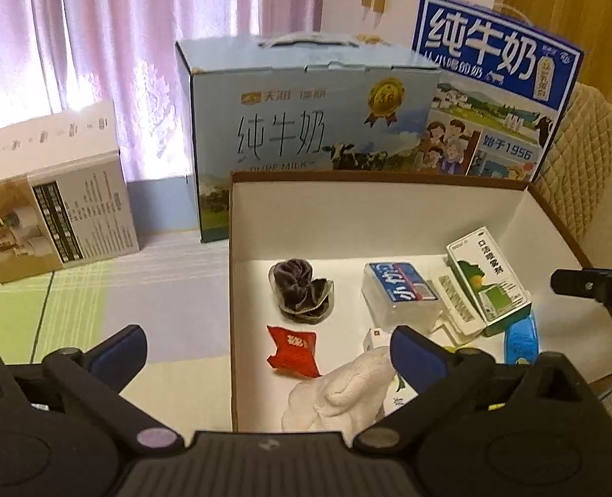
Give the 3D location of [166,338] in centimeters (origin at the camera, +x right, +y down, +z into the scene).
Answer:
(-12.9, 8.5, 33.1)

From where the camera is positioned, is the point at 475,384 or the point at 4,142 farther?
the point at 4,142

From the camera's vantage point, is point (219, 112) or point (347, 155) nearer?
point (219, 112)

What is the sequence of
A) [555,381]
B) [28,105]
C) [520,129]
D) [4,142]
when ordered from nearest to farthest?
[555,381]
[4,142]
[520,129]
[28,105]

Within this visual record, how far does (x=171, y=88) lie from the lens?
3.839 feet

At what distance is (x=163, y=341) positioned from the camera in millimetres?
329

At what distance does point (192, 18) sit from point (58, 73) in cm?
48.4

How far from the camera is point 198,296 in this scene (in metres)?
0.371

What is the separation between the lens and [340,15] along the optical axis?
947 millimetres

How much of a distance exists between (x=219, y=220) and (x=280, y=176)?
10.2 cm

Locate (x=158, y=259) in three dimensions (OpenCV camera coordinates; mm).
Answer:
(-162, 12, 397)

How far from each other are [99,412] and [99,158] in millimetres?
304

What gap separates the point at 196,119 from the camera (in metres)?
0.313

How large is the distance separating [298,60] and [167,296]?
10.42 inches

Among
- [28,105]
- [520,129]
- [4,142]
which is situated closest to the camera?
[4,142]

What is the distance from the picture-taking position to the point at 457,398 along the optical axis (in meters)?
0.074

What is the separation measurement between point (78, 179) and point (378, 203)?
292mm

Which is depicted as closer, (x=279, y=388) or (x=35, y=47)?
(x=279, y=388)

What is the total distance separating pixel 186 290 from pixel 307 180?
6.52 inches

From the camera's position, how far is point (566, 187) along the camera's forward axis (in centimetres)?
67.8

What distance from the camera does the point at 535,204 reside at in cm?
38.0

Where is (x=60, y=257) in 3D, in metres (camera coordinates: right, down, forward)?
(-0.263, 0.011, 0.349)

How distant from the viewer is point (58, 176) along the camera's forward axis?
288 mm
